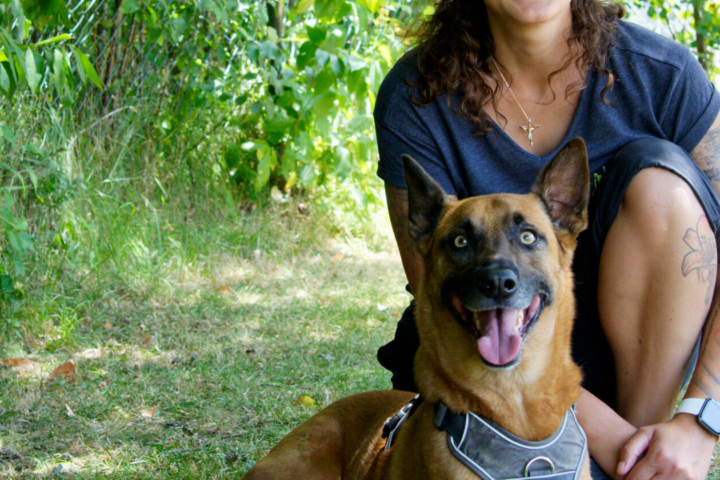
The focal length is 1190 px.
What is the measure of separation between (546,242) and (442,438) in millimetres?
538

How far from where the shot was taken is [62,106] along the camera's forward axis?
5.84 metres

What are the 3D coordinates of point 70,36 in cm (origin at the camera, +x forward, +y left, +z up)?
(442, 103, 73)

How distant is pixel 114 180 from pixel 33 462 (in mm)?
2680

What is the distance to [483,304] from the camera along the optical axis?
2617 mm

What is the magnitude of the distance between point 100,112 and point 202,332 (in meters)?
1.96

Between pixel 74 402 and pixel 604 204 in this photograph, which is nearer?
pixel 604 204

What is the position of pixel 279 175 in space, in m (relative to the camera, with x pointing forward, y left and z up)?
(7.09, 0.47, 0.38)

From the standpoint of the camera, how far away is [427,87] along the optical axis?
10.8ft

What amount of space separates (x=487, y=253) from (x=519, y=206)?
0.18m

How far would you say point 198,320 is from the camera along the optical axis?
5.34 m

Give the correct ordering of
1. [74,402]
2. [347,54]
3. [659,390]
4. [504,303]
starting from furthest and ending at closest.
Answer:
[347,54] > [74,402] > [659,390] > [504,303]

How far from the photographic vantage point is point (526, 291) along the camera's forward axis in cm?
266

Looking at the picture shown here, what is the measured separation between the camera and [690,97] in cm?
328

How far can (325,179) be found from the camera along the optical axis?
7146 mm

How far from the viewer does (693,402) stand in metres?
2.93

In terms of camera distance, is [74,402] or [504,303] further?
[74,402]

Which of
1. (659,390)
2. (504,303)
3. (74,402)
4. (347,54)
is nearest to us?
(504,303)

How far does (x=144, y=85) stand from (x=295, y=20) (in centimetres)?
92

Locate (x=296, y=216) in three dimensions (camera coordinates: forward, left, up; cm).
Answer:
(715, 37, 14)

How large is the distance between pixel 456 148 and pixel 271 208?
153 inches

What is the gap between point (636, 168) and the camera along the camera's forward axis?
3042 millimetres

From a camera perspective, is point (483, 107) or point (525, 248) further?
point (483, 107)
